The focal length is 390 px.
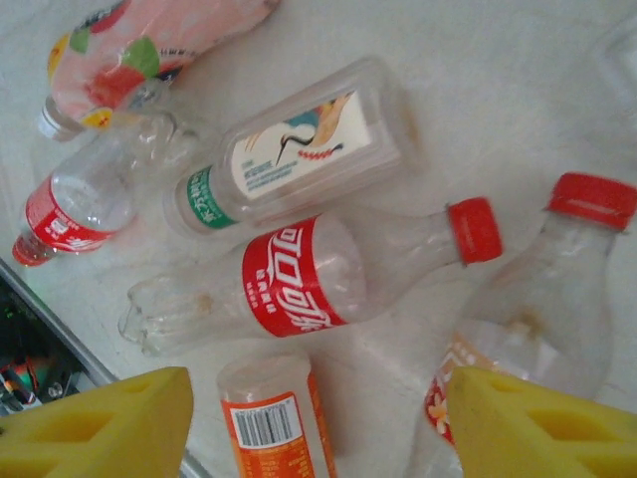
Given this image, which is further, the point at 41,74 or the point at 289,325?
the point at 41,74

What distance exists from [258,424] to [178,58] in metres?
0.227

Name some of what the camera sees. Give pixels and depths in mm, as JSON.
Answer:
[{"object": "red-labelled bottle", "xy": [300, 280], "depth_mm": 192}]

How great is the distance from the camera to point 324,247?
19.3 centimetres

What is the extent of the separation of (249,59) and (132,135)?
93 millimetres

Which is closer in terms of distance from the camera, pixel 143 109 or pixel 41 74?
pixel 143 109

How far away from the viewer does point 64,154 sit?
0.362m

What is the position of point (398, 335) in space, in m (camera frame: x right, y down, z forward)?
(0.051, 0.057, 0.236)

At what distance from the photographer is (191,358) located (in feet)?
1.026

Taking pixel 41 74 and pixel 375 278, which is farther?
pixel 41 74

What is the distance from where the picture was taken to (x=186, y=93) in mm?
291

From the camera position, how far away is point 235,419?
21.6 centimetres

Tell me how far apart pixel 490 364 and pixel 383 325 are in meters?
0.081

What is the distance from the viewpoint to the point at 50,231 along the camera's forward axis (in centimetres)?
29.2

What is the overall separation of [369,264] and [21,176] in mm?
391

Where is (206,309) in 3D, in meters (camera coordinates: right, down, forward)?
(-0.065, 0.042, 0.236)

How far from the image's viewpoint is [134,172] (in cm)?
26.9

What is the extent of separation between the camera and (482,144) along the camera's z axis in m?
0.207
